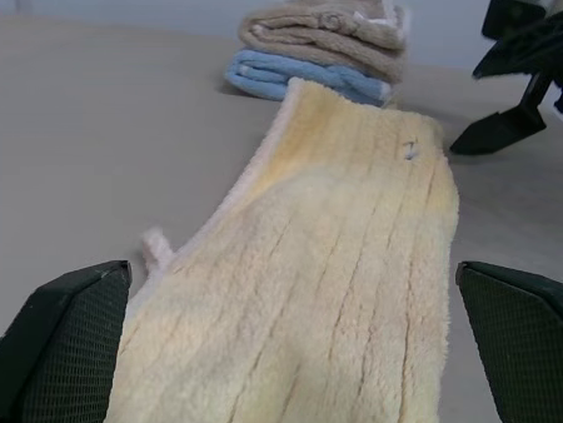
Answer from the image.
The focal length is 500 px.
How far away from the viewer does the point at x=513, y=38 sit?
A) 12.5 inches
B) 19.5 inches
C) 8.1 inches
A)

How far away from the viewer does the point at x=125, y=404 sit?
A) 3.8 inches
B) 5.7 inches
B)

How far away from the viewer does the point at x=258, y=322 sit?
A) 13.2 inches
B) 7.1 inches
B)

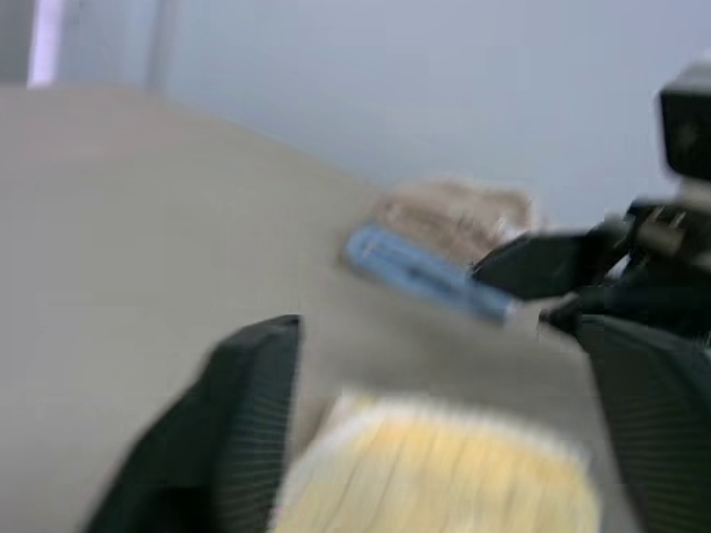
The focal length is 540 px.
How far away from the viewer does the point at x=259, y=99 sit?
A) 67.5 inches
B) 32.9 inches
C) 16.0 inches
B)

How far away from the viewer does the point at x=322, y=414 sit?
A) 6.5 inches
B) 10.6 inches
B)

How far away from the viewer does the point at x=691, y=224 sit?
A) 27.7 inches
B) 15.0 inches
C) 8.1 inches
C)

